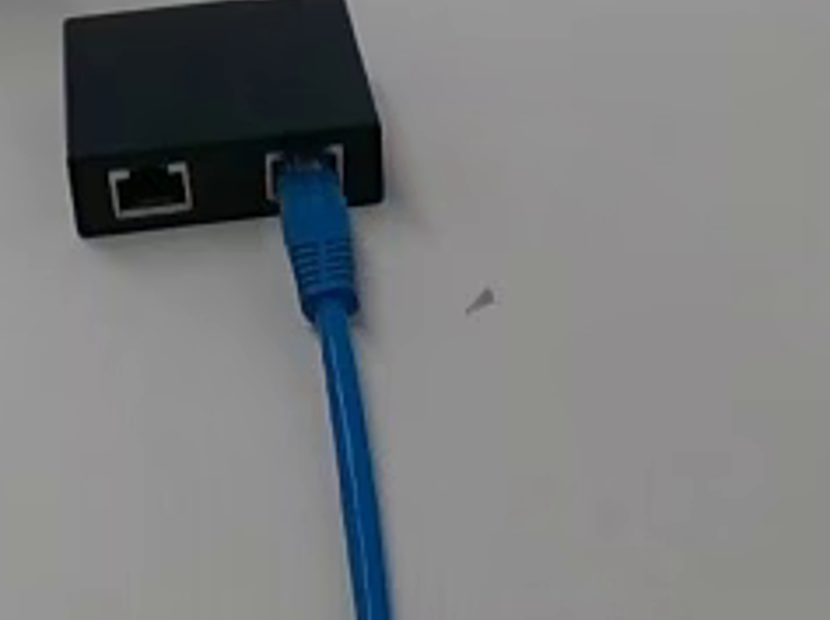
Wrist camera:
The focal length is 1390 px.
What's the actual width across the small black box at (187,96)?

It measures about 2.1 in.

